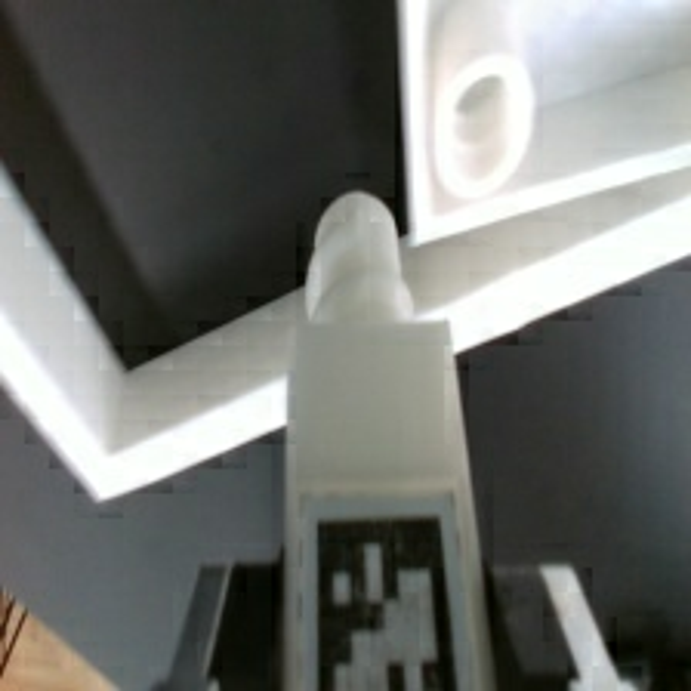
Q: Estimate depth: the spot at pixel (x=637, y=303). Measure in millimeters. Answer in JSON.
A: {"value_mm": 258}
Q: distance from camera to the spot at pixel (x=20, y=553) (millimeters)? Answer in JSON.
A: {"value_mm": 346}
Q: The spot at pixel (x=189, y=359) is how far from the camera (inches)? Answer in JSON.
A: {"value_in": 10}
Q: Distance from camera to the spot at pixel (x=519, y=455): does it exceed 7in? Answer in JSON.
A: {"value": true}
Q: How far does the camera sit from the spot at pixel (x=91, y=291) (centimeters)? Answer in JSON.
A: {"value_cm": 24}
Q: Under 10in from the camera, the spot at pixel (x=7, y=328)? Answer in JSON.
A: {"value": true}
